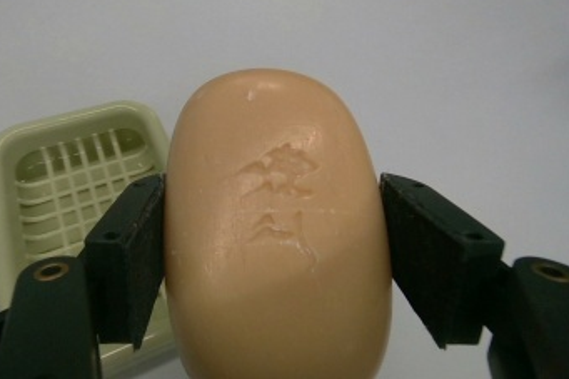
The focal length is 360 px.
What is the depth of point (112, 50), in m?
0.263
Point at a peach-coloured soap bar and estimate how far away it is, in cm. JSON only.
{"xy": [276, 251], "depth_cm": 7.7}
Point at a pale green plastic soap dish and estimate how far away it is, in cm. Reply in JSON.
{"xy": [64, 161], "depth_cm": 19.5}
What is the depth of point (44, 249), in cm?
17.2
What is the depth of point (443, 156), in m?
0.245
